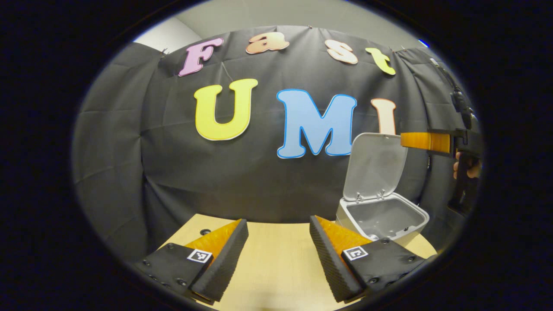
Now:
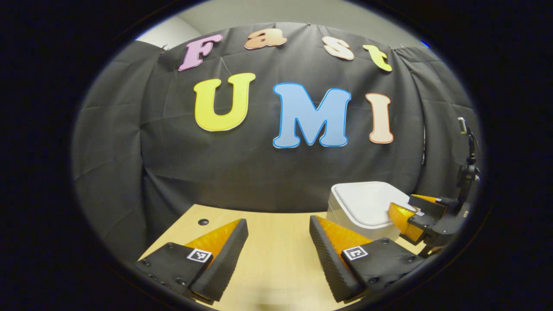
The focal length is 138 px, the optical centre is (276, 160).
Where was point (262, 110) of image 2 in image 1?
[266, 118]
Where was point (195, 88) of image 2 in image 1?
[195, 94]
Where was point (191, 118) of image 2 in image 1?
[191, 126]
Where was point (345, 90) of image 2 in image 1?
[350, 96]
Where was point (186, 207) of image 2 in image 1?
[188, 216]
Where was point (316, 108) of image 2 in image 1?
[321, 115]
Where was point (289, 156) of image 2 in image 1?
[294, 166]
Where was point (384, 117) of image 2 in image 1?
[390, 123]
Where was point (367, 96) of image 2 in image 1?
[372, 101]
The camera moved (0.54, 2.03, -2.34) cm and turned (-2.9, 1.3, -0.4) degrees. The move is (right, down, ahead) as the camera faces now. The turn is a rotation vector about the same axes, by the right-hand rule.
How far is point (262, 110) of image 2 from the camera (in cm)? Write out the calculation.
In image 1: (266, 118)
Lens distortion: too large to triangulate
Depth by eye ≈ 56.1 cm
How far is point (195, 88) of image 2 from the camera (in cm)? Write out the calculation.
In image 1: (195, 94)
Lens distortion: too large to triangulate
Depth by eye ≈ 54.0 cm
